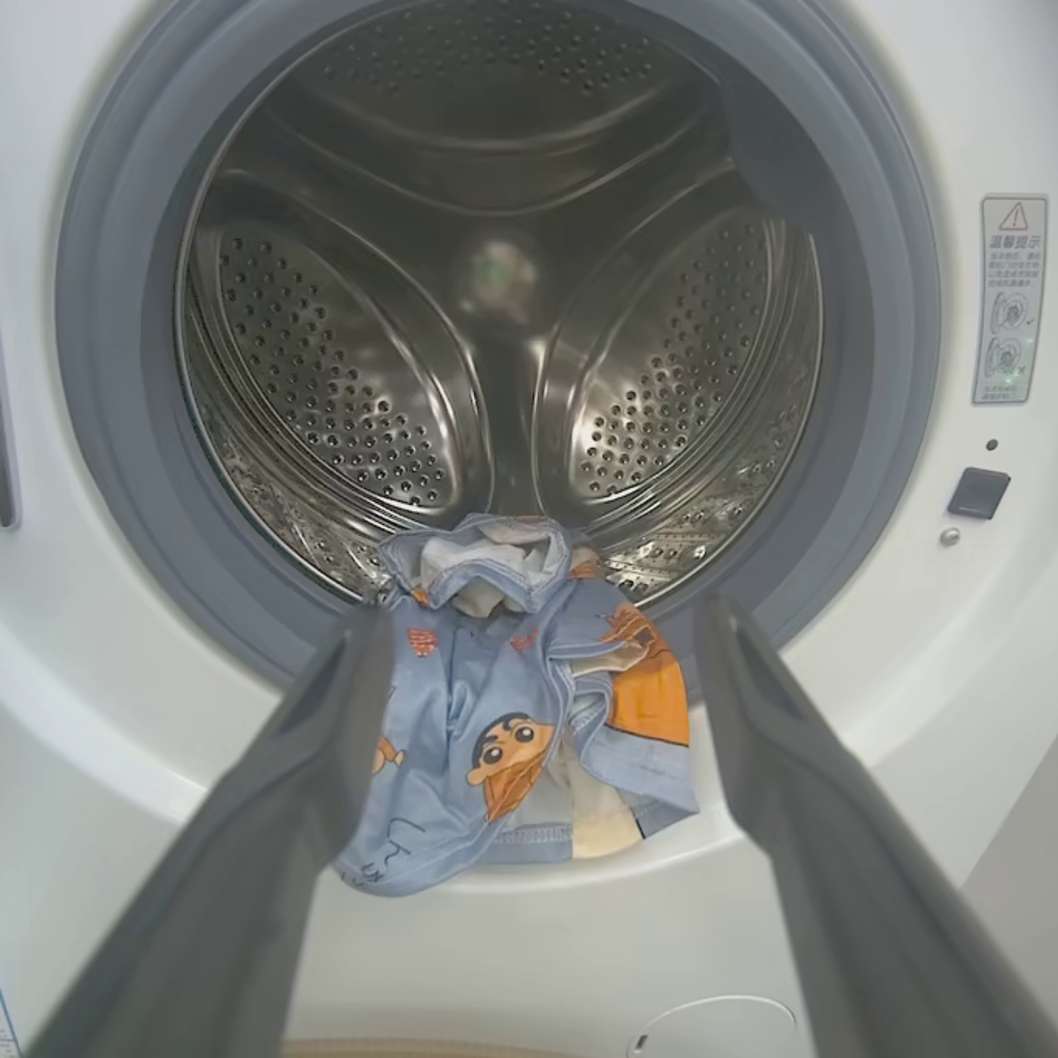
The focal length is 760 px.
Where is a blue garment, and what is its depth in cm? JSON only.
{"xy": [484, 700], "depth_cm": 33.1}
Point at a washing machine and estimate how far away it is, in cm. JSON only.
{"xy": [161, 264], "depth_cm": 25.7}
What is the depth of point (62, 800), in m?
0.321
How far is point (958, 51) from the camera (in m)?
0.243
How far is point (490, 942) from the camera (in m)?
0.398
